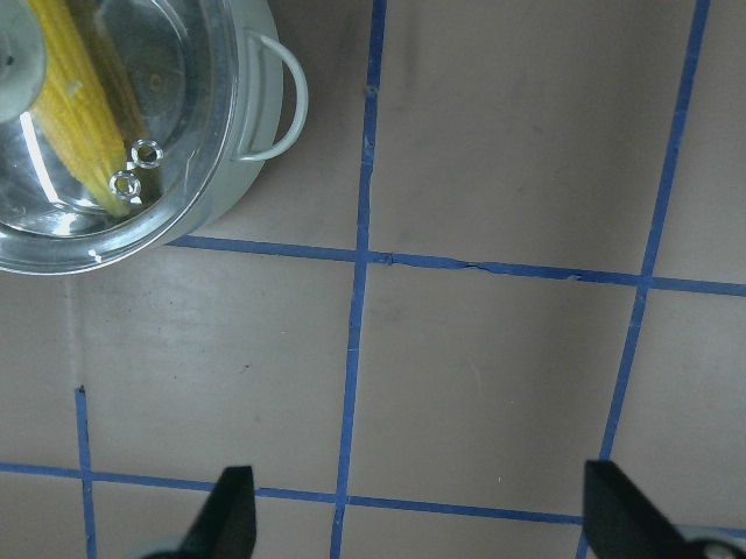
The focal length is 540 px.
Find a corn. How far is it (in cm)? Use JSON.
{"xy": [71, 110], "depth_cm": 34.2}
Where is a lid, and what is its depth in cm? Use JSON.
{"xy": [118, 87], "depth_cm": 38.1}
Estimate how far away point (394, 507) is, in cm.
51.8
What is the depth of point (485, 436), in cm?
49.5
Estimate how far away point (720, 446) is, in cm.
49.1
